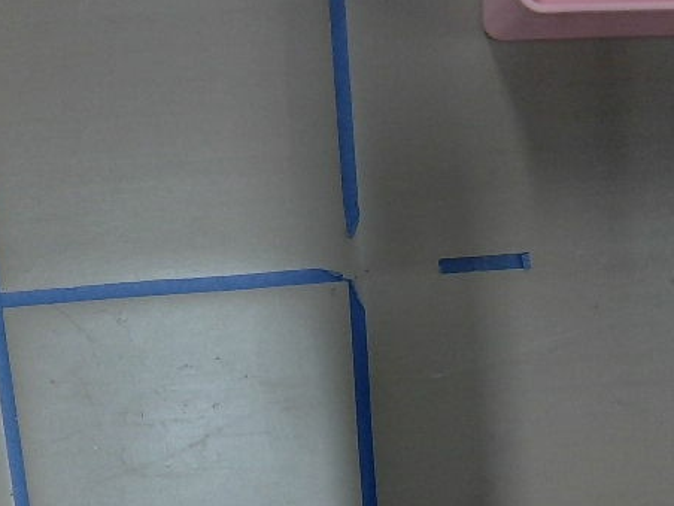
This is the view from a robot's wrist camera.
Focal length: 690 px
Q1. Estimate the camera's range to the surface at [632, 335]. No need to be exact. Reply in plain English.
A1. Approximately 0.47 m.

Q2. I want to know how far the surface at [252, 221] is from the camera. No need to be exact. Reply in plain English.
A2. Looks like 0.45 m.

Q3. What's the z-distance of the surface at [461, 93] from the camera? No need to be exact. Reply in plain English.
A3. The camera is 0.45 m from the surface at [461, 93].

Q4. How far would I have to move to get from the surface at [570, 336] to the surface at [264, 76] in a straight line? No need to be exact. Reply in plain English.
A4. Straight line: 0.26 m.

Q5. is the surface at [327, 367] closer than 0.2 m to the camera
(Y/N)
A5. N

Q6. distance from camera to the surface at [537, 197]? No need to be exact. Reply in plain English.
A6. Depth: 0.46 m.

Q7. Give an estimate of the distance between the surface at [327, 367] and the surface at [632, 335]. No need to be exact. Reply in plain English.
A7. It's about 0.21 m.

